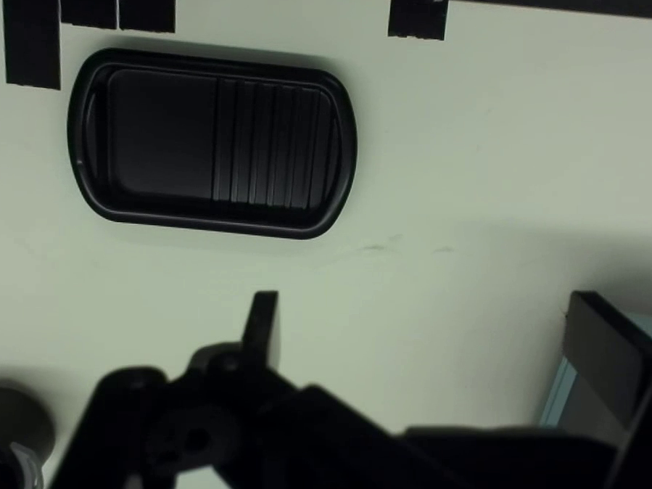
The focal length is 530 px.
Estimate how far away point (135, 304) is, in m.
0.551
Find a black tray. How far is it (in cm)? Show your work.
Location: (212, 140)
Edge pixels: (68, 130), (355, 158)
Apparent span = √((355 - 68)² + (158 - 130)²) = 288 px
Physical span ≈ 25.9 cm
Depth = focal length × physical span / apparent span = 530 × 25.9 / 288 = 47.7 cm
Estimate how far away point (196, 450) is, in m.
0.116
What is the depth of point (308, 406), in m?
0.094
